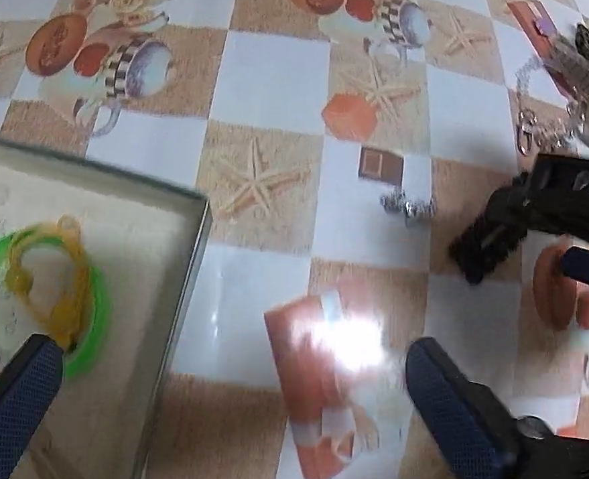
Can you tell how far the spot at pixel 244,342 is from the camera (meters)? Approximately 0.194 meters.
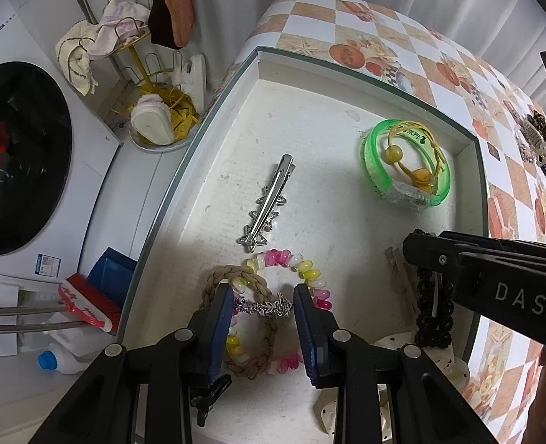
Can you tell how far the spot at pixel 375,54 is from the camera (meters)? Approximately 0.218 meters.
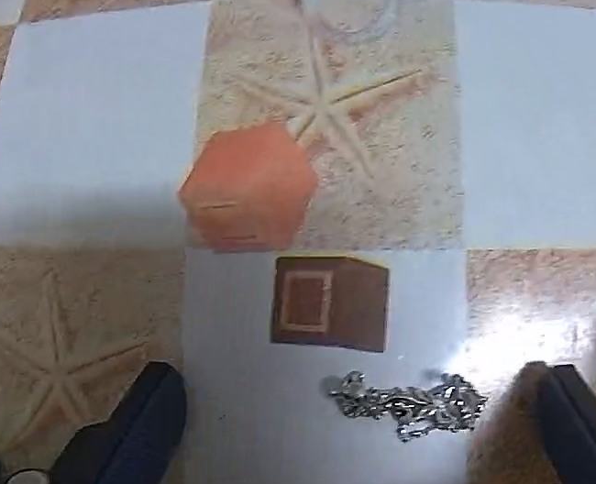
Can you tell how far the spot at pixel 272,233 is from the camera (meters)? Approximately 0.130 meters.
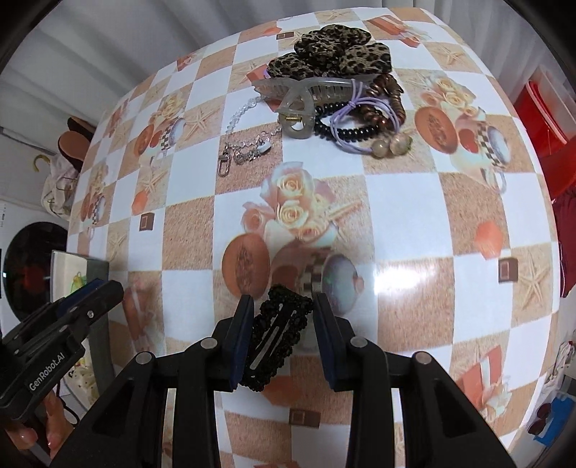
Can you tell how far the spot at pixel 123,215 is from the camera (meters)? Approximately 0.234 meters.
